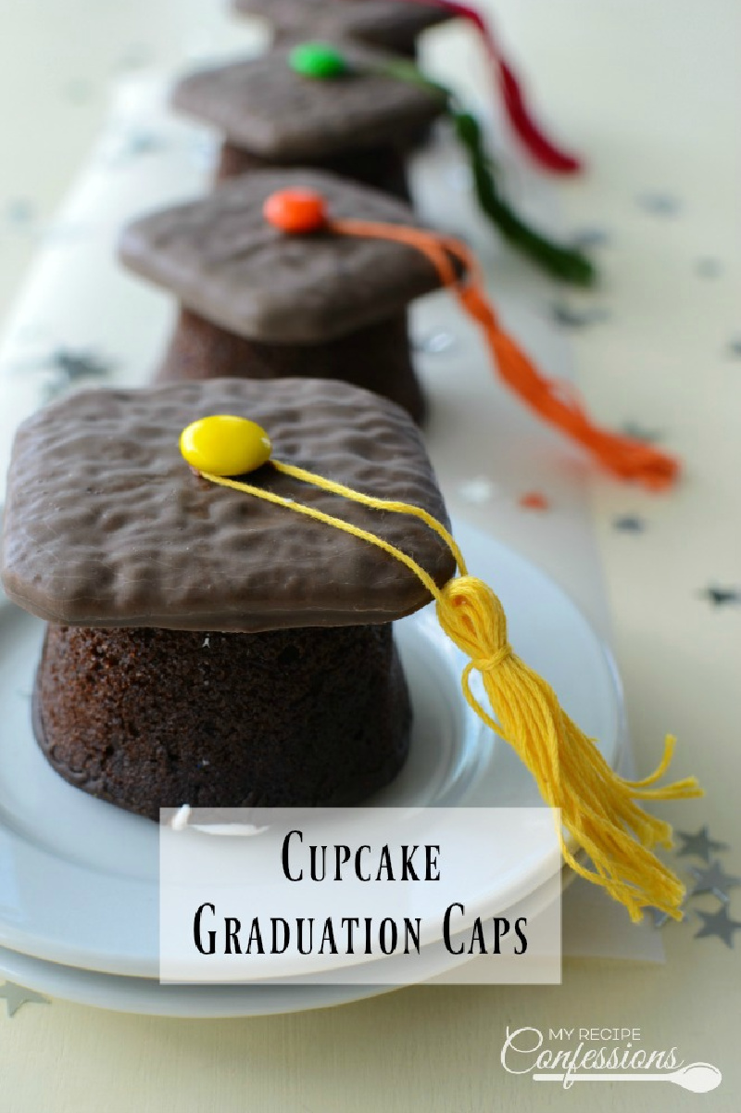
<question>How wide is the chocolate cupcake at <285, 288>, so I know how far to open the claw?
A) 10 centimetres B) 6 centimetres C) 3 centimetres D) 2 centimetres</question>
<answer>B)</answer>
